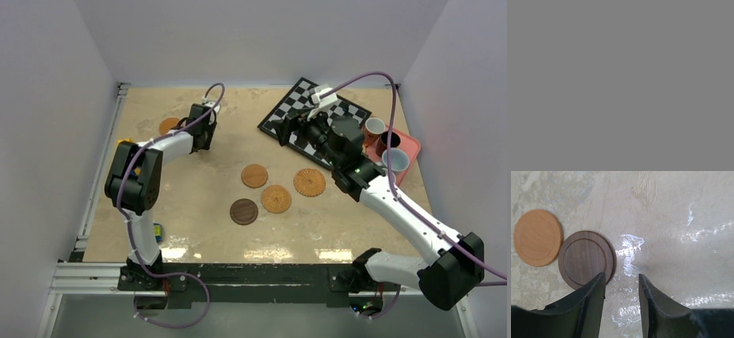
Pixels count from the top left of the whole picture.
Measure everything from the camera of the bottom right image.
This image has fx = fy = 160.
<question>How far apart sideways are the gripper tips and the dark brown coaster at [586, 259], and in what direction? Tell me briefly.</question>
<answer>Maybe 55 millimetres left.</answer>
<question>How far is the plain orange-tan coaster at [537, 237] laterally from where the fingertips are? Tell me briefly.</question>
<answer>It comes to 136 millimetres left.</answer>
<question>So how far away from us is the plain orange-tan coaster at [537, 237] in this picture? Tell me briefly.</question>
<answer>Its depth is about 240 millimetres.</answer>
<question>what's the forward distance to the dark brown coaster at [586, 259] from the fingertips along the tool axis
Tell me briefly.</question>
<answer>About 59 millimetres, forward only.</answer>
